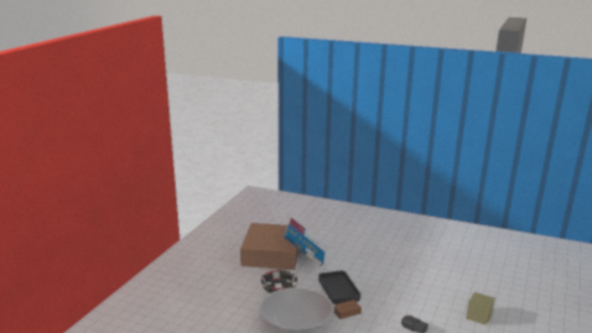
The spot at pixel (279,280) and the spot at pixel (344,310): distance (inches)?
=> 5.3
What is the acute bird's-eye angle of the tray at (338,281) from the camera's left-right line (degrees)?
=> 74
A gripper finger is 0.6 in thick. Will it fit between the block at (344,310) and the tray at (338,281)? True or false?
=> False.
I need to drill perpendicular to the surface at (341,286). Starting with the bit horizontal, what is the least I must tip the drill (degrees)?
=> 89
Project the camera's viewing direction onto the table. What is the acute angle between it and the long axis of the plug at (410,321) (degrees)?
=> 48
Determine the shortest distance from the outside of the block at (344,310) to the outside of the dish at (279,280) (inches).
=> 3.0
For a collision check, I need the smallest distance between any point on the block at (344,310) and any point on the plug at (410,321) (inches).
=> 2.4
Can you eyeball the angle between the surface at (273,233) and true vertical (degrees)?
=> 90
